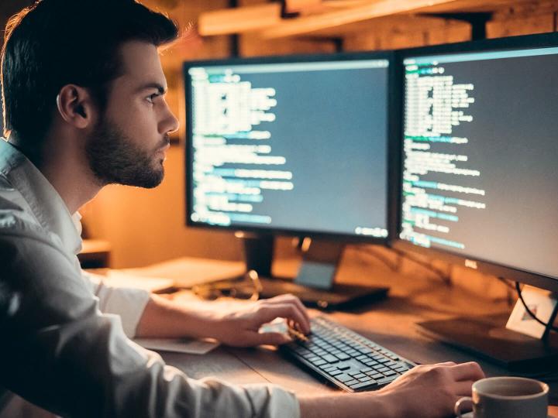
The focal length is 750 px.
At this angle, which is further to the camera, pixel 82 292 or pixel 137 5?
pixel 137 5

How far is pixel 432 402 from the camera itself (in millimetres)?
931

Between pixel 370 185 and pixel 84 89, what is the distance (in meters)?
0.69

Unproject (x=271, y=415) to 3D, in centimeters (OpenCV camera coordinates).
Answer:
(-1, 24, 86)

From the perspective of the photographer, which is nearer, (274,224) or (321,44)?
(274,224)

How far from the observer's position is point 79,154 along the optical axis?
1.11 meters

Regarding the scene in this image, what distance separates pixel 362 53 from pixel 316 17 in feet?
0.96

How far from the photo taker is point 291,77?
1.63 meters

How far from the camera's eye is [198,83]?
175cm

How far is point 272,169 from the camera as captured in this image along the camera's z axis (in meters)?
1.69

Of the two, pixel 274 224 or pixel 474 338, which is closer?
pixel 474 338

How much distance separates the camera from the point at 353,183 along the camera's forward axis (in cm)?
159

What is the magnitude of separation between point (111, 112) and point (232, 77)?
625 millimetres

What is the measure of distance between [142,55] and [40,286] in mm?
439

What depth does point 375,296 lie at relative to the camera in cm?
160

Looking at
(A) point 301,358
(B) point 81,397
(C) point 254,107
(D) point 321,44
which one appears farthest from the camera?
(D) point 321,44

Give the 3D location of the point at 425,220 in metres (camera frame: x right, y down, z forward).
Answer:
(0.28, 0.02, 1.44)

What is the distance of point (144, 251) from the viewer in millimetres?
2243

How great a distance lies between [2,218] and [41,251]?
0.07 metres

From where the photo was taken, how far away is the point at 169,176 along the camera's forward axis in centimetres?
219

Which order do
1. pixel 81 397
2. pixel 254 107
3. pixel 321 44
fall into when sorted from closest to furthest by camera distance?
pixel 81 397, pixel 254 107, pixel 321 44

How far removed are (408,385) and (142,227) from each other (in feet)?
4.61

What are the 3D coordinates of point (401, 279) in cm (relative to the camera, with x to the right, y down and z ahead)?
(29, 17, 179)
